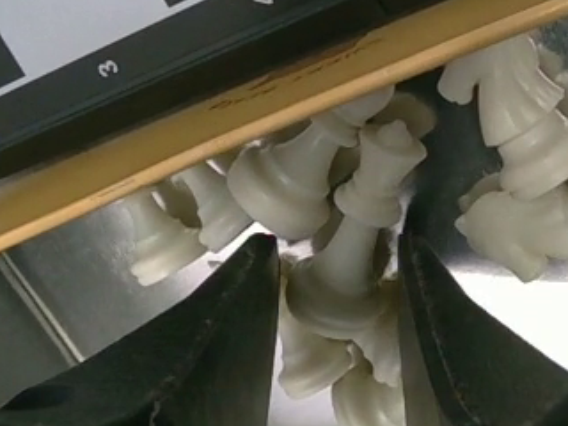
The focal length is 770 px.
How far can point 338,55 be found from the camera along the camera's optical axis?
0.109 meters

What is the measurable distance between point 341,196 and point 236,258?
2.1cm

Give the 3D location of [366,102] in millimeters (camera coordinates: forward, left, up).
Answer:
(128, -14, 19)

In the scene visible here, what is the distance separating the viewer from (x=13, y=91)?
0.463 feet

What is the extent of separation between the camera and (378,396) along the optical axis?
0.155m

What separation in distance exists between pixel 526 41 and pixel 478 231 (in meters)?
0.034

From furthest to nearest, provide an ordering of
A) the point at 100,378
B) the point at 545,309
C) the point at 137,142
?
the point at 545,309 → the point at 137,142 → the point at 100,378

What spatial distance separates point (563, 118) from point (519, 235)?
2.2 cm

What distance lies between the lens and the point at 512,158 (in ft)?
0.408

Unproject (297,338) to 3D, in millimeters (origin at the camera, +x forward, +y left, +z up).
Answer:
(153, -3, -24)

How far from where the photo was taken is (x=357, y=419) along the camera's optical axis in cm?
15.5

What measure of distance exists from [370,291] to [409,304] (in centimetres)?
3.3

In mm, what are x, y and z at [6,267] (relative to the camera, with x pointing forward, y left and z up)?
(180, 61, -12)

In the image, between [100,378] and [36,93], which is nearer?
[100,378]

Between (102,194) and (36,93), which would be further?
(36,93)

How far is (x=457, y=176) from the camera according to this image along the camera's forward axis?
13.9 centimetres

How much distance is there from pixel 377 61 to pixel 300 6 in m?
0.030

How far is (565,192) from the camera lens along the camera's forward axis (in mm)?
126

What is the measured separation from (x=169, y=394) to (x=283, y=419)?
11.0cm

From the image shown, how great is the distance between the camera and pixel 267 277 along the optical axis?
0.128 meters

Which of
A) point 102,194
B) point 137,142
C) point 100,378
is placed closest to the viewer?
point 100,378

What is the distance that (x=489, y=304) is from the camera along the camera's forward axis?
0.492 ft
